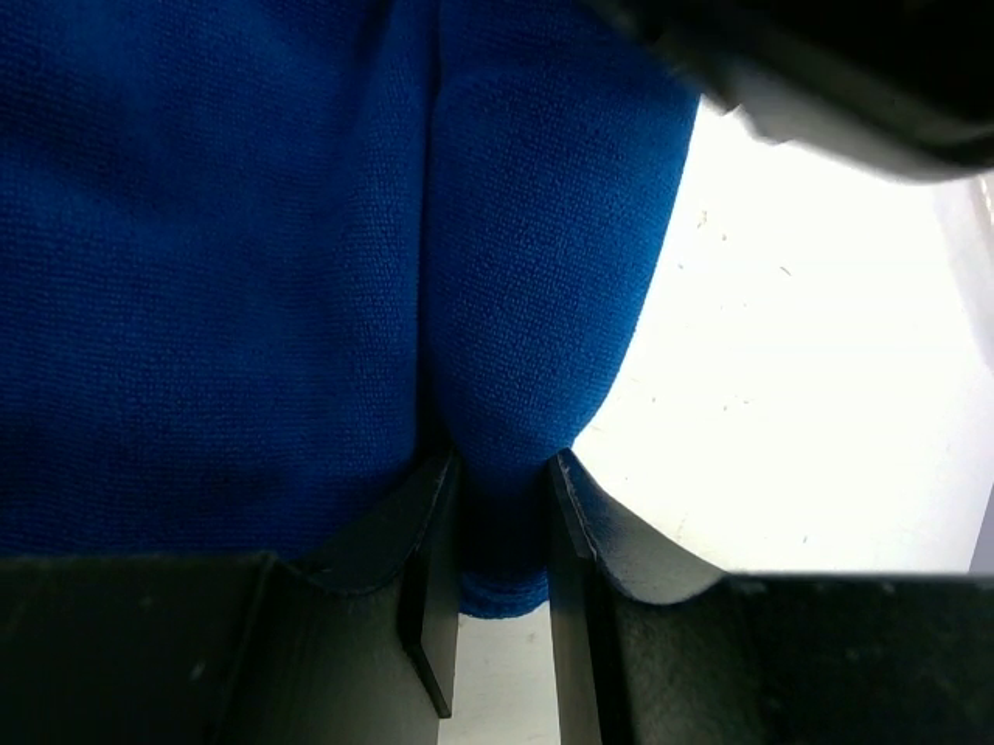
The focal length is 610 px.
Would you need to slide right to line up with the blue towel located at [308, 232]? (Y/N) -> N
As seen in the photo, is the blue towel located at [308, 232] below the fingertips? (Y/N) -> N
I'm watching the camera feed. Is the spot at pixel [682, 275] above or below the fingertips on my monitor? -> above
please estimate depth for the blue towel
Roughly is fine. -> 0.13 m
